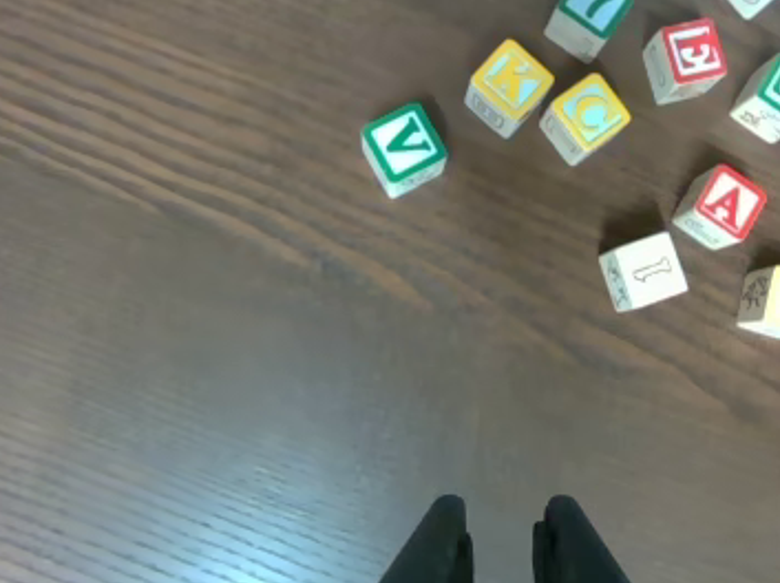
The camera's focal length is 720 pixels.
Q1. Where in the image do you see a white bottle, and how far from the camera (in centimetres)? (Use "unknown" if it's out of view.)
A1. unknown

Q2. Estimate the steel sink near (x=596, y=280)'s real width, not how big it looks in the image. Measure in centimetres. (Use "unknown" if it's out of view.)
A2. unknown

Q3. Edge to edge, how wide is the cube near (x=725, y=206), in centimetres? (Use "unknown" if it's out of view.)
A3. 3.7 centimeters

